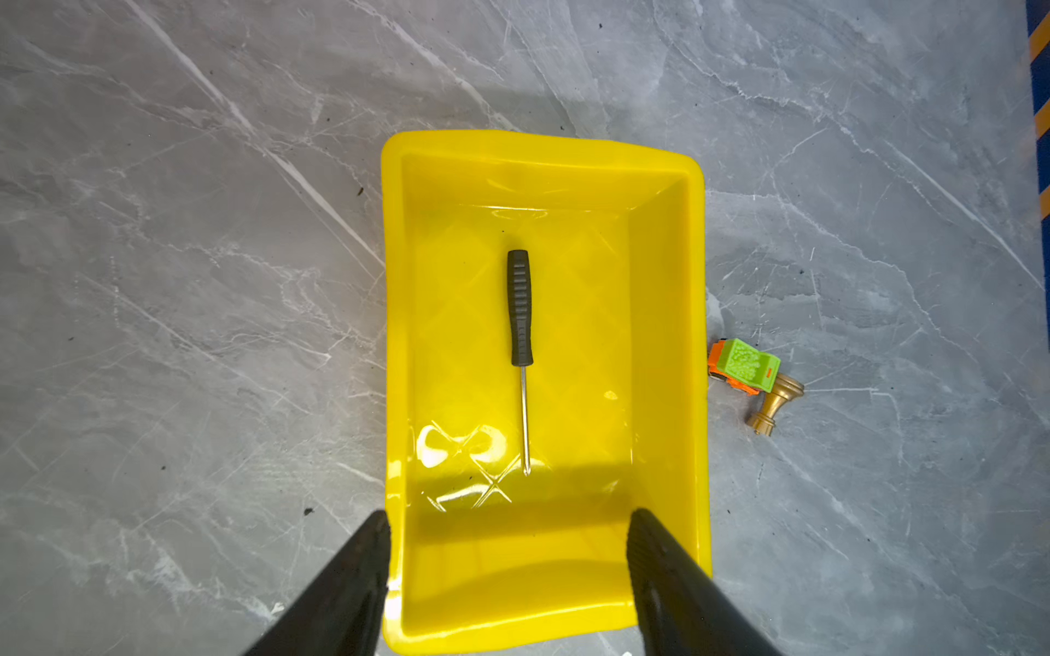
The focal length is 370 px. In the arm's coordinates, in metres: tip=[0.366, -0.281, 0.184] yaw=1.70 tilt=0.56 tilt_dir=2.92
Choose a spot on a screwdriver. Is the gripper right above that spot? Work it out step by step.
Screwdriver: at (519, 281)
Going straight down, the gripper lands at: (468, 412)
Gap right in the image ~ 0.032 m
Gap up in the image ~ 0.085 m
Image right, in the arm's axes = (cos(yaw), sin(yaw)) = (cos(1.70), sin(1.70)) = (-0.129, 0.992)
Image up, in the arm's axes = (-sin(yaw), cos(yaw)) = (-0.992, -0.129)
Move = gap right * image right + gap up * image up = 0.032 * (-0.129, 0.992) + 0.085 * (-0.992, -0.129) = (-0.088, 0.021) m
Goal = tip + move = (0.366, -0.281) + (-0.088, 0.021) = (0.278, -0.260) m
Length of the move = sqrt((-0.088)**2 + 0.021**2) = 0.090 m
Lined up (within 0.02 m)? 0.090 >= 0.02, so no
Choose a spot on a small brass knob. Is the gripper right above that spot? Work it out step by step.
Small brass knob: at (789, 388)
Going straight down, the gripper lands at: (468, 412)
Gap right in the image ~ 0.240 m
Gap up in the image ~ 0.012 m
Image right, in the arm's axes = (cos(yaw), sin(yaw)) = (cos(1.70), sin(1.70)) = (-0.129, 0.992)
Image up, in the arm's axes = (-sin(yaw), cos(yaw)) = (-0.992, -0.129)
Move = gap right * image right + gap up * image up = 0.240 * (-0.129, 0.992) + 0.012 * (-0.992, -0.129) = (-0.043, 0.237) m
Goal = tip + move = (0.366, -0.281) + (-0.043, 0.237) = (0.323, -0.044) m
Length of the move = sqrt((-0.043)**2 + 0.237**2) = 0.241 m
Lined up (within 0.02 m)? 0.241 >= 0.02, so no
